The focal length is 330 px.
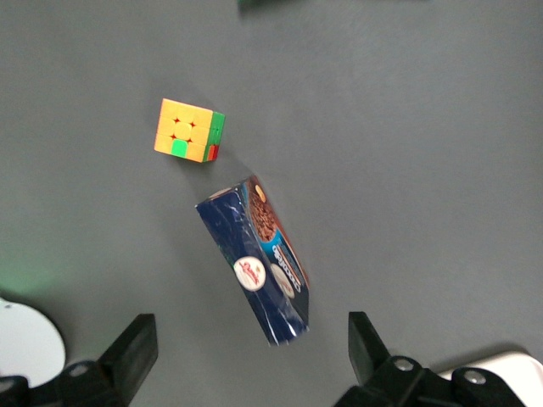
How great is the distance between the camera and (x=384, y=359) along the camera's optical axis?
0.111 meters

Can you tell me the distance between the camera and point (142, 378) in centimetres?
13.3

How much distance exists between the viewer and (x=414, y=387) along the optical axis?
0.310ft

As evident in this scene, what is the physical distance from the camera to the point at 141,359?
13.2cm

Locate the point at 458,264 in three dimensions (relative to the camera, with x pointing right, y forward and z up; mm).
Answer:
(213, 377, -65)

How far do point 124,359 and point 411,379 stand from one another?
97 millimetres

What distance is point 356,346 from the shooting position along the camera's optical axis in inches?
5.18

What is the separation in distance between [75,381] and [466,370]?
0.117m

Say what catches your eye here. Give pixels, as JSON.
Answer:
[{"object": "multicoloured puzzle cube", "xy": [188, 130]}]

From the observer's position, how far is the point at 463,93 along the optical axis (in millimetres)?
329

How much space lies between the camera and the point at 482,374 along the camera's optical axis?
0.095 meters

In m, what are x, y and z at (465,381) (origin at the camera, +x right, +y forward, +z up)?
(0.054, 0.093, -0.049)

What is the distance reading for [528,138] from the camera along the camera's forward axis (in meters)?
0.336
